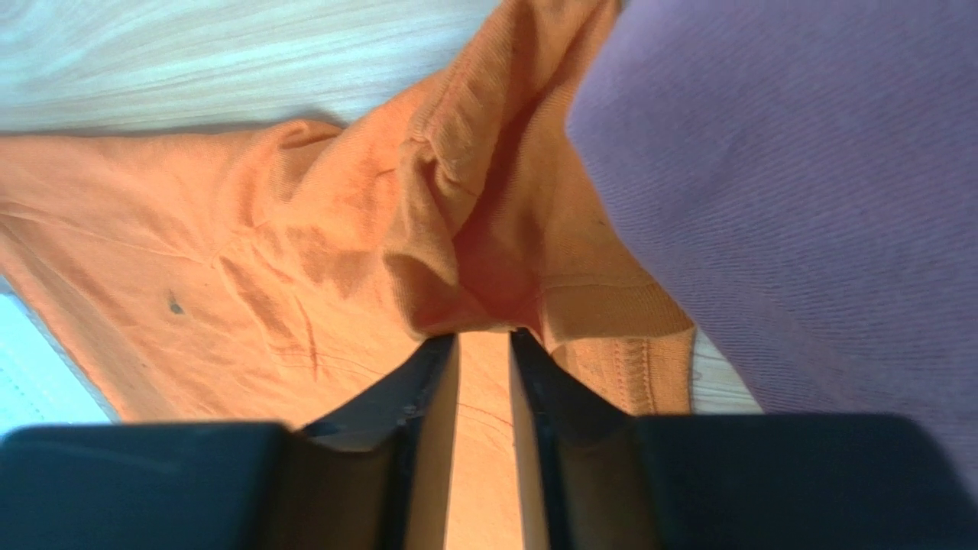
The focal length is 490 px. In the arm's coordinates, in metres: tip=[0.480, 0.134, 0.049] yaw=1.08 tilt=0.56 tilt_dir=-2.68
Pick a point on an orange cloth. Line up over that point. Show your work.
Orange cloth: at (239, 266)
Spot straight below the gripper: (518, 284)
Offset right in the image: about -0.141 m
Offset up in the image: about -0.027 m, after correcting for the viewing angle (in raw pixels, the point is above the landing spot)
Image right, in the arm's axes = (cos(yaw), sin(yaw)) = (cos(1.08), sin(1.08)) = (0.471, 0.882)
Image up, in the arm's axes = (-sin(yaw), cos(yaw)) = (-0.882, 0.471)
Move = offset right * image right + offset up * image up = -0.141 * (0.471, 0.882) + (-0.027) * (-0.882, 0.471) = (-0.043, -0.137) m
Target = tip + move = (0.480, 0.134) + (-0.043, -0.137) = (0.437, -0.003) m
Length of the move = sqrt((-0.043)^2 + (-0.137)^2) = 0.144 m
Already lined up (within 0.02 m)? 0.144 >= 0.02, so no
